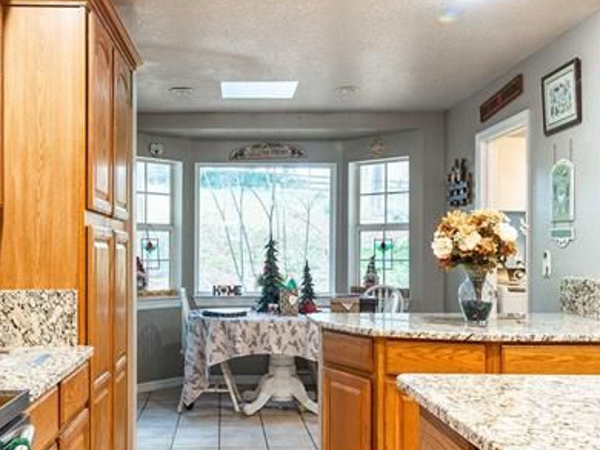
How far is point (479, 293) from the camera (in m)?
3.459
